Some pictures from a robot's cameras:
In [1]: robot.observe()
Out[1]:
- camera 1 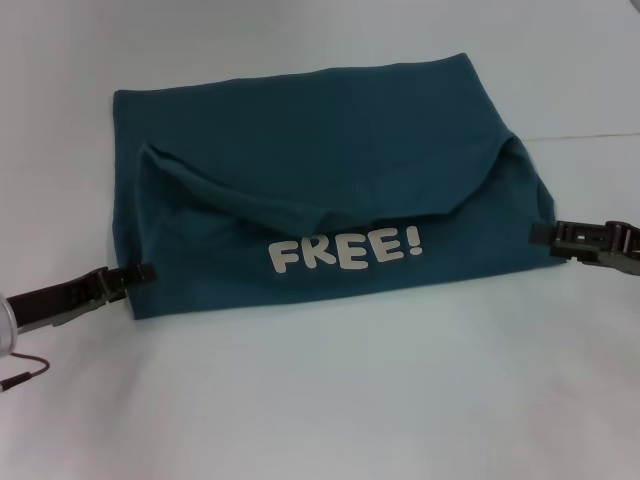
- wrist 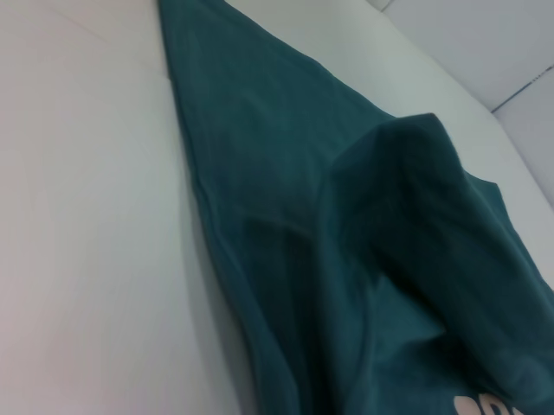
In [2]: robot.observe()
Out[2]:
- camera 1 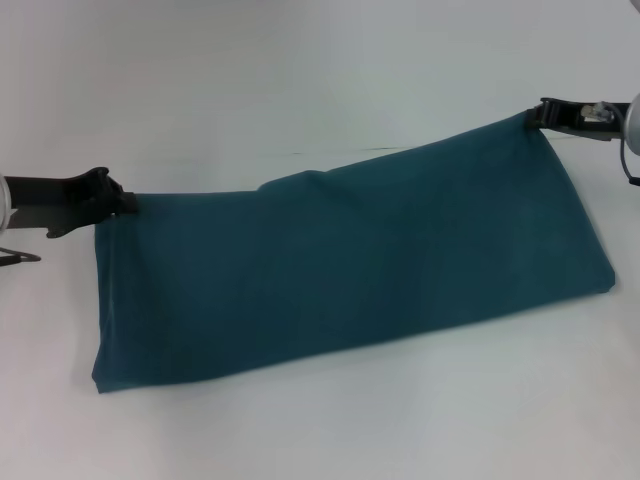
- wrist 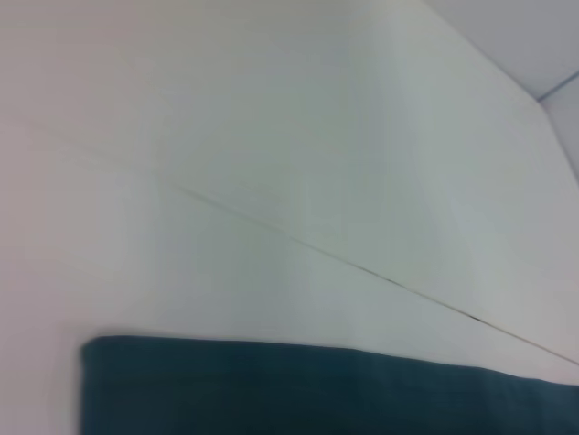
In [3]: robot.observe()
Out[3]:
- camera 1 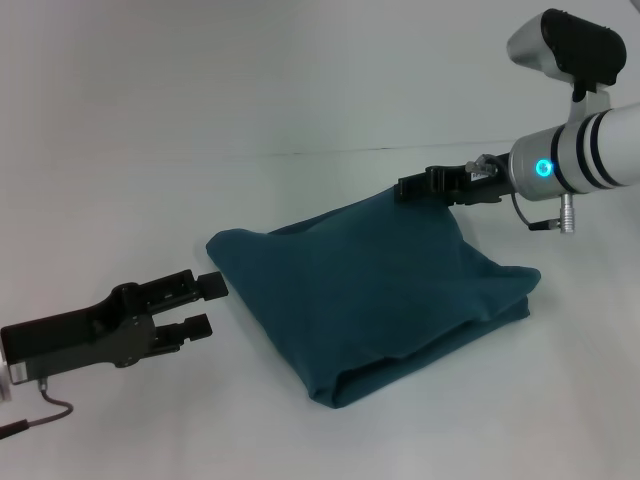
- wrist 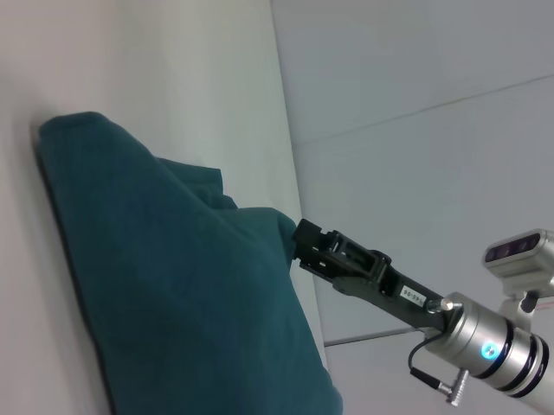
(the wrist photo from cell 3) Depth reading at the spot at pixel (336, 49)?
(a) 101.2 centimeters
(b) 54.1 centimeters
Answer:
(a) 101.2 centimeters
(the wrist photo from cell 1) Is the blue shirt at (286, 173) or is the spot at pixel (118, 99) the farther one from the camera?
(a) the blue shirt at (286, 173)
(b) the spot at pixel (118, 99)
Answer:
(a) the blue shirt at (286, 173)
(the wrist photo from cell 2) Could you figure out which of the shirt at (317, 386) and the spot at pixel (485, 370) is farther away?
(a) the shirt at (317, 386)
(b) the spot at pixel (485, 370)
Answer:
(b) the spot at pixel (485, 370)
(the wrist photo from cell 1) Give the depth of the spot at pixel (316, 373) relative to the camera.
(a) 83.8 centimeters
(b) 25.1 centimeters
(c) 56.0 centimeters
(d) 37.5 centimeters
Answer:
(b) 25.1 centimeters
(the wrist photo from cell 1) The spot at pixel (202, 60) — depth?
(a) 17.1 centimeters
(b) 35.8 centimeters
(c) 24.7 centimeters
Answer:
(b) 35.8 centimeters
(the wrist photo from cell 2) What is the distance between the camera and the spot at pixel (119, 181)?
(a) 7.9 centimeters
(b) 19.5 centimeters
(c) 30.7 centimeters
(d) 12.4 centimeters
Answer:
(c) 30.7 centimeters
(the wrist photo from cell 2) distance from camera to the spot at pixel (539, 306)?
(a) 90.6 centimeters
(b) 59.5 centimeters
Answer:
(b) 59.5 centimeters
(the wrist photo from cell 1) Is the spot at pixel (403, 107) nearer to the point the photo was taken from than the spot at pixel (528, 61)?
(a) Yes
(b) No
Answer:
(a) Yes
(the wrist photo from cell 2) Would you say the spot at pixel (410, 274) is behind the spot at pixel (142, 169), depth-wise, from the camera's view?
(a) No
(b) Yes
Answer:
(b) Yes
